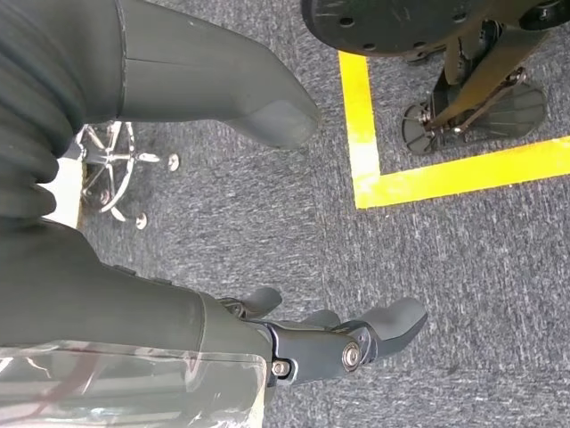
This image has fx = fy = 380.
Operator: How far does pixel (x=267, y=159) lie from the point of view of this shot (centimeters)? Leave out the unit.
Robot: 92.0
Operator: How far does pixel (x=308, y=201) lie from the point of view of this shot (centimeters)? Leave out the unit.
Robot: 84.7
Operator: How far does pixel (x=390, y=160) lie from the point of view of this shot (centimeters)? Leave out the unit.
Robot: 74.3
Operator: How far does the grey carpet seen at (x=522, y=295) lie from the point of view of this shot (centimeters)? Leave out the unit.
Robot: 59.5
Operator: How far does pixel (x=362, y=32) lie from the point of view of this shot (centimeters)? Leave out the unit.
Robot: 22.5
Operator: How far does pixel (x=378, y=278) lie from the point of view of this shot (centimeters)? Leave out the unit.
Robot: 74.2
